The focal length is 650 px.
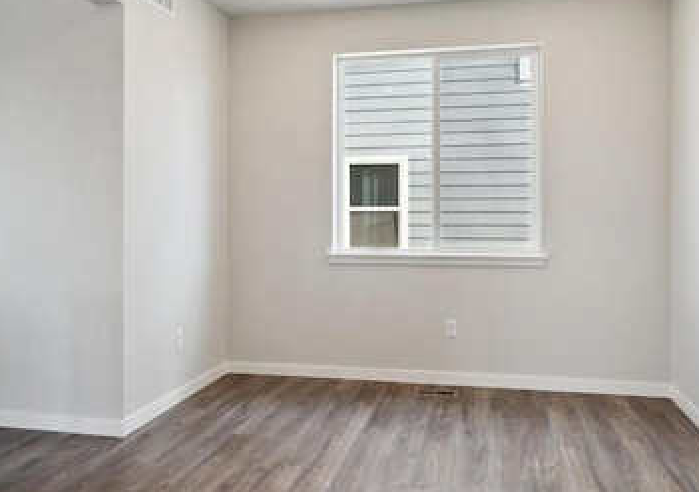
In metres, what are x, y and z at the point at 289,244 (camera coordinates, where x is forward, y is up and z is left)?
(4.70, 0.02, 0.43)

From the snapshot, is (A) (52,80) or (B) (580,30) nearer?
(A) (52,80)

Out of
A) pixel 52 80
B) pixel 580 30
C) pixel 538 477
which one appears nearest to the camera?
pixel 538 477

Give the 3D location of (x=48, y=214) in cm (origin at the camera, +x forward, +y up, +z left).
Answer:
(355, 18, 163)

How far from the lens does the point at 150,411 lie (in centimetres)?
377

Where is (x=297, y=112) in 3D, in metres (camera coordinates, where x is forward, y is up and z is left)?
(4.63, 0.97, 0.37)

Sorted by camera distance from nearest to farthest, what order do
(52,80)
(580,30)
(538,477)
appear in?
(538,477) < (52,80) < (580,30)

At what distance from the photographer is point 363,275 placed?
15.1 ft

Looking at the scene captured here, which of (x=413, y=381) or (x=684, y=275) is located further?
(x=413, y=381)

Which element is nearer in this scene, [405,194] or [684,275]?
[684,275]

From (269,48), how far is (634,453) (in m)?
3.45

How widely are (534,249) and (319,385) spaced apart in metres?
1.72

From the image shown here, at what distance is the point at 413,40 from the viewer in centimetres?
442

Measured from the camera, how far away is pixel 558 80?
4.20 metres

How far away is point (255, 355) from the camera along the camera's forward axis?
189 inches

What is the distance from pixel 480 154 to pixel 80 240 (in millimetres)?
2596

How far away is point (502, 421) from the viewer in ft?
12.2

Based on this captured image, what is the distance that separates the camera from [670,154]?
4.04 metres

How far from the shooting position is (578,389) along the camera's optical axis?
168 inches

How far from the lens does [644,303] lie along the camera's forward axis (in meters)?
4.15

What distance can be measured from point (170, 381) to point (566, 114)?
3031 millimetres

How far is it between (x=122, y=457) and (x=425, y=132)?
9.07 ft

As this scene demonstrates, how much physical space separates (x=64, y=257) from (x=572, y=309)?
309 centimetres
